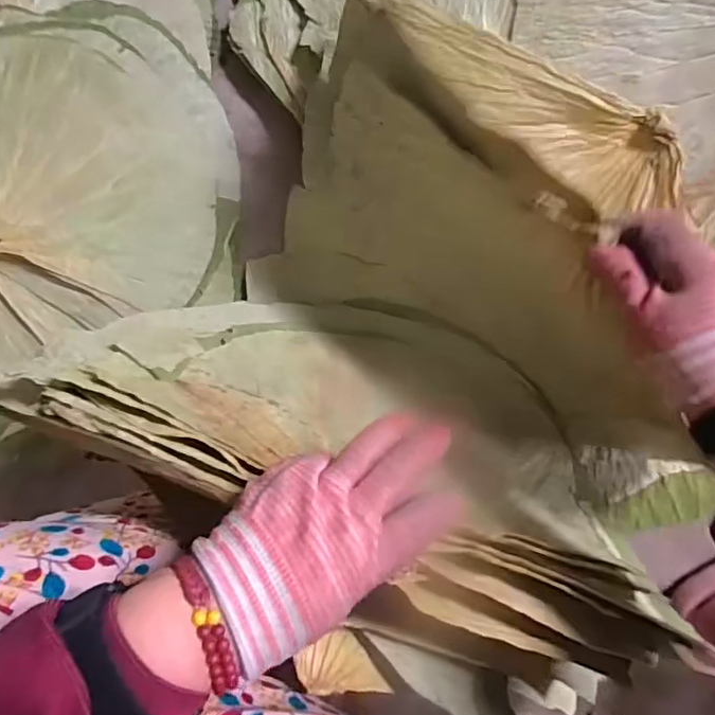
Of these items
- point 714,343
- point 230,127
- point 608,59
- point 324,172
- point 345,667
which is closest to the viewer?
point 714,343

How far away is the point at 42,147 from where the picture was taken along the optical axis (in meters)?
0.59

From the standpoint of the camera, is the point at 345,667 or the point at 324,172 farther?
the point at 324,172

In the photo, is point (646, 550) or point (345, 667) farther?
point (646, 550)

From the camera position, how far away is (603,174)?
497 millimetres

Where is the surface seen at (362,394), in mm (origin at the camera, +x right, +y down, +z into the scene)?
(2, 29, 510)

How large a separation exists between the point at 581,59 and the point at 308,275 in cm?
30.4

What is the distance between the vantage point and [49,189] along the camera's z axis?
1.923 feet

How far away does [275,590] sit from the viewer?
0.28 m

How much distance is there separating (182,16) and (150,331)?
34.8 cm

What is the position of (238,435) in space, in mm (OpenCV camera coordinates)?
(-81, 51, 395)

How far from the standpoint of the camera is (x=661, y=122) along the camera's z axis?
47.0 centimetres

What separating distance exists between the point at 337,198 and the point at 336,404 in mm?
202

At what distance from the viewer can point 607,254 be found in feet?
1.17

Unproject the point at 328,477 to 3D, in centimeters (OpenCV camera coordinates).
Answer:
(-1.7, 6.2, 31.8)

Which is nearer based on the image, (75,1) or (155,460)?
(155,460)

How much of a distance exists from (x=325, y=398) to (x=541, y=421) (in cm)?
21.8

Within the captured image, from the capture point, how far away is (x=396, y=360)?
570 millimetres

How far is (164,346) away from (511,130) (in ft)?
1.12

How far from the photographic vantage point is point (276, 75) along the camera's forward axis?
576mm

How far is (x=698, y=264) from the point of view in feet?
1.10

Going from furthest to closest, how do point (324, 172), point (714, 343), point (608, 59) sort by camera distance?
point (324, 172)
point (608, 59)
point (714, 343)

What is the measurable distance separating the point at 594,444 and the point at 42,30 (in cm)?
70.1
